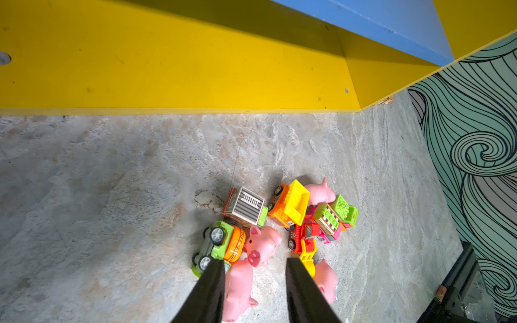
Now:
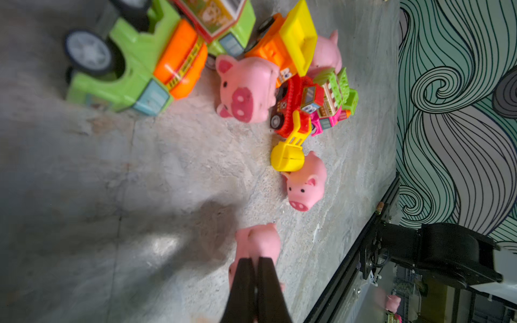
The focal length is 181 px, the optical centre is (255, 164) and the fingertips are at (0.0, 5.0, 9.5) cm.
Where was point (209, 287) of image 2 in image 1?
out of view
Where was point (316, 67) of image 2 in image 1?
[314, 206]
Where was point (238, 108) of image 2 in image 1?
[253, 260]
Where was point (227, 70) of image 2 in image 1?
[254, 234]
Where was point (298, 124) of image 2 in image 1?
[304, 248]
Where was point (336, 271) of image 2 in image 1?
out of view
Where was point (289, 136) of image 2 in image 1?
[301, 255]
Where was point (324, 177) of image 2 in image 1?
[335, 281]
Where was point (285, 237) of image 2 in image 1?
out of view
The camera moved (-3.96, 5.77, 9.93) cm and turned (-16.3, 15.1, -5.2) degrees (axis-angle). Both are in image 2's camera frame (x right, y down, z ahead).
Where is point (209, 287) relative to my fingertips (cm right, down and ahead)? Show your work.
Same point in image 1: out of view, so can't triangulate
Estimated depth: about 11.6 cm
Right of the camera: about -2.9 cm
Down from the camera: about 7.4 cm
From the fingertips = (right, down, depth) - fingertips = (-2.9, 7.4, 11.6) - (0.0, 5.0, 9.5) = (-2.9, 2.4, 2.1) cm
Between the fingers? no
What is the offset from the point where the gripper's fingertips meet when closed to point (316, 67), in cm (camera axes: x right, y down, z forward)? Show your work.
Same point in image 1: (314, 206)
Lens distortion: small, but non-square pixels can throw off triangulation
Estimated depth: about 14.8 cm
Right of the camera: about 5.0 cm
Down from the camera: about -7.4 cm
From the fingertips = (right, down, depth) - fingertips = (5.0, -7.4, 14.8) - (0.0, 5.0, 9.5) = (5.0, -12.4, 5.3) cm
Between the fingers? no
